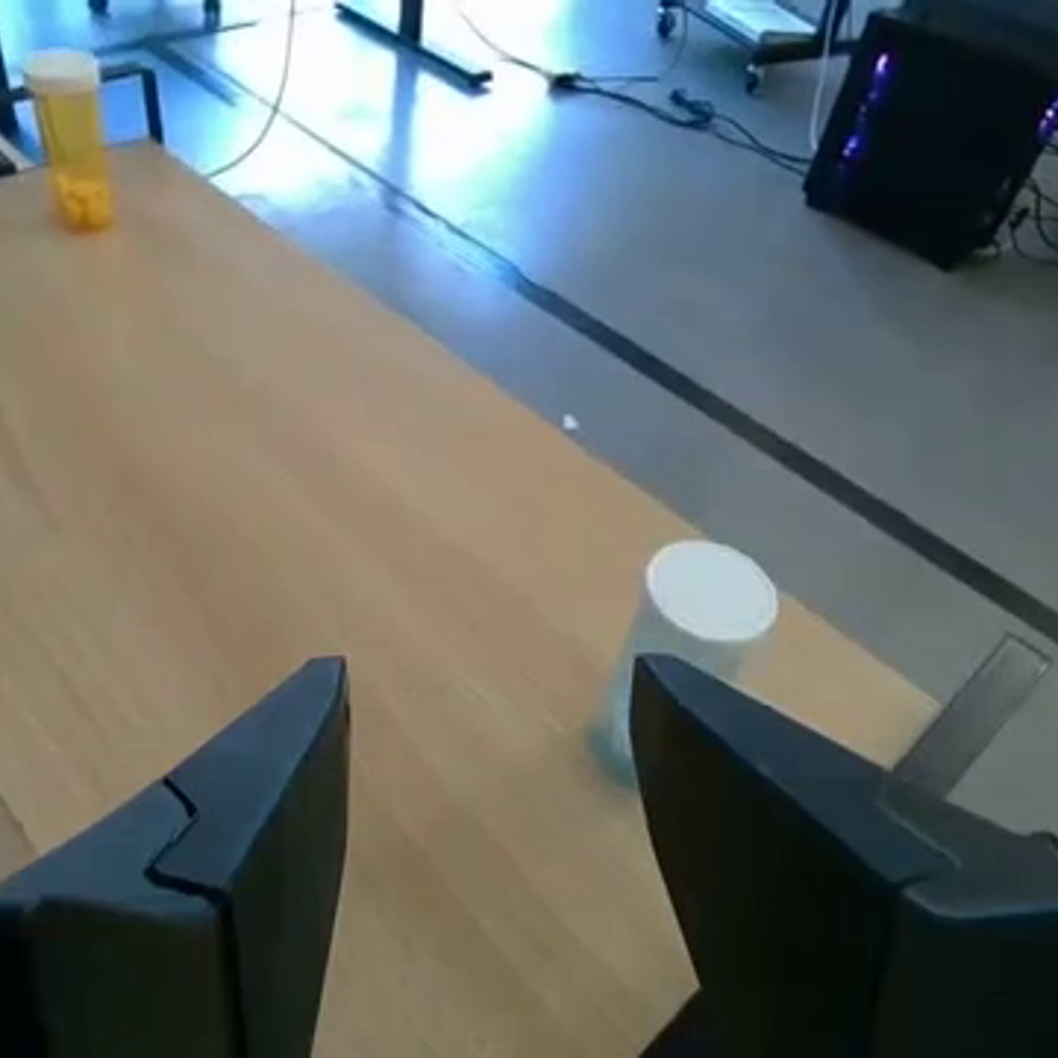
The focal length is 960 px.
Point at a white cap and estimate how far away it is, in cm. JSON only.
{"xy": [60, 72], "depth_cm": 33.1}
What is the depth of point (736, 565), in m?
0.190
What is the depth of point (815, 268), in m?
2.363
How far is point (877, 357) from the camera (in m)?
2.126
